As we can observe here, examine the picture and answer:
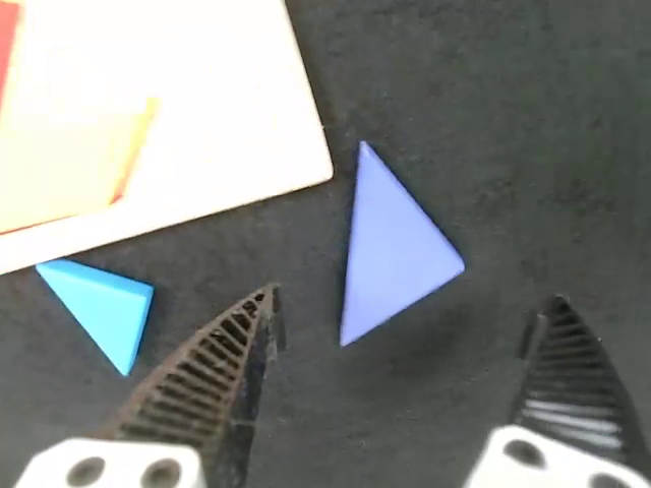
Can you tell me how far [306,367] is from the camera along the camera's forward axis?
0.168m

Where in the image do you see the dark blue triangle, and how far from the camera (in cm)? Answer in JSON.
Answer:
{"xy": [392, 249], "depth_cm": 13.9}

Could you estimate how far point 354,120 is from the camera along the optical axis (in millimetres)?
127

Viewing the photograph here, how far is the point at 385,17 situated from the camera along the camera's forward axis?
0.379ft

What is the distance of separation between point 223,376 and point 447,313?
90 mm

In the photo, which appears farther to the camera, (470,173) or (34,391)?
(34,391)

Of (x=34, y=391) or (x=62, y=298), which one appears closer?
(x=62, y=298)

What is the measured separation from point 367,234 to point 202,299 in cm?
5.9

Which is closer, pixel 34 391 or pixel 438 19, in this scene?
pixel 438 19

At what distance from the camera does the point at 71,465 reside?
70mm

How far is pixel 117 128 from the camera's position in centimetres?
12.5

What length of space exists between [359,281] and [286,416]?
7.0 cm

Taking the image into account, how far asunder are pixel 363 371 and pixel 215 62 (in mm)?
115

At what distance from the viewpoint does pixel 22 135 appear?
12.5 centimetres

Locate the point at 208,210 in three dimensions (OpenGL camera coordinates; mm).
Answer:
(-32, 7, -133)

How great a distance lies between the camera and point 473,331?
16.2 cm

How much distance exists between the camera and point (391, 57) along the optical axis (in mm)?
120

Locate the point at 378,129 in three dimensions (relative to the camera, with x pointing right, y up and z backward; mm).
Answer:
(16, 30, -128)
